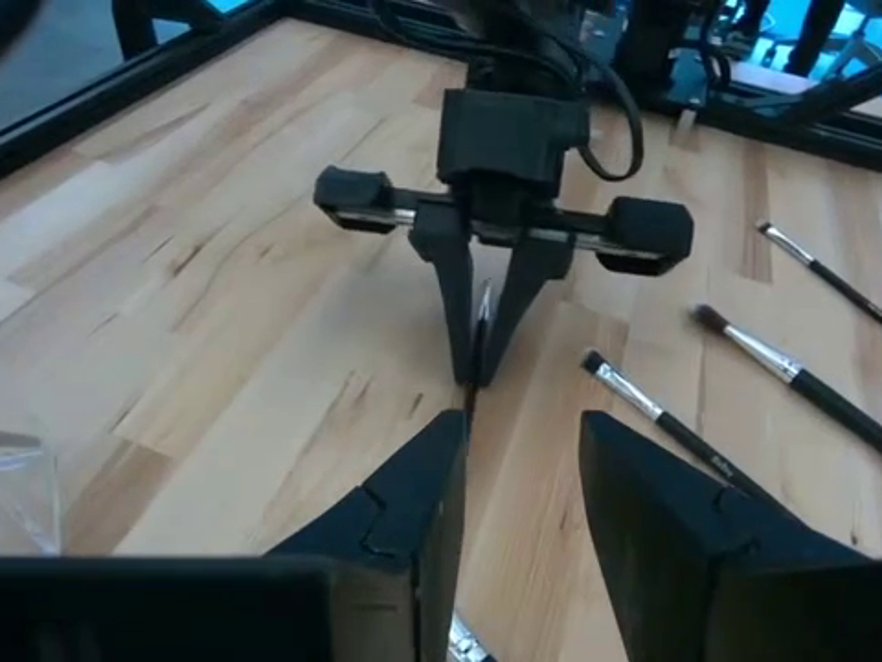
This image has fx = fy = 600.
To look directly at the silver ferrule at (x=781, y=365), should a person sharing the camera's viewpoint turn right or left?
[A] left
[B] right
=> B
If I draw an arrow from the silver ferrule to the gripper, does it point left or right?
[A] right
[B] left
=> B
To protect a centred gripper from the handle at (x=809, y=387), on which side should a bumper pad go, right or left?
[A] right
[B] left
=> A
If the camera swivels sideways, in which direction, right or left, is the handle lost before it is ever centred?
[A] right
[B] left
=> B
